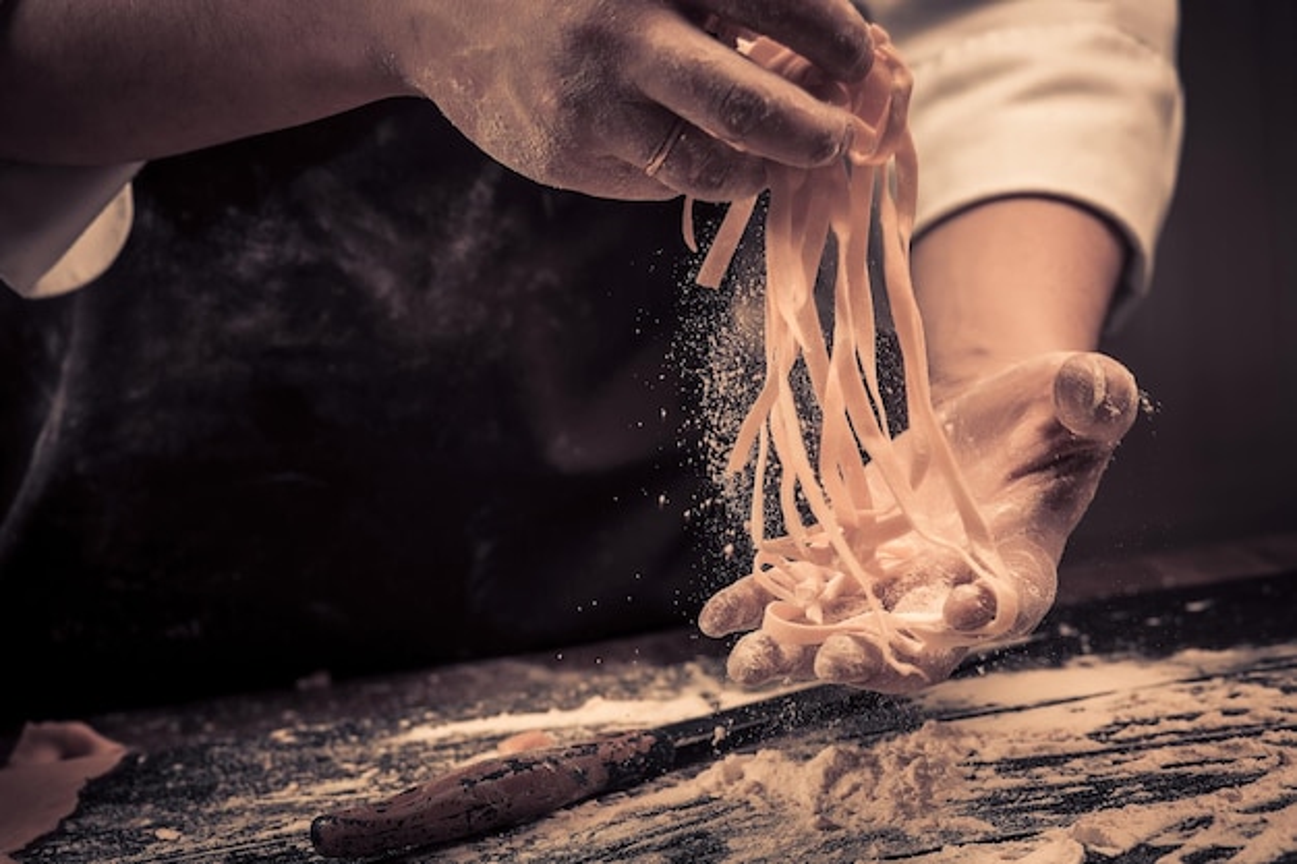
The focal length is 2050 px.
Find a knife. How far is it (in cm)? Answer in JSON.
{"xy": [585, 771], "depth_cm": 70.7}
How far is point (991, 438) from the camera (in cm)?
77.1
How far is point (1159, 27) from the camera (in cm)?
95.3
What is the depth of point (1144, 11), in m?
0.947
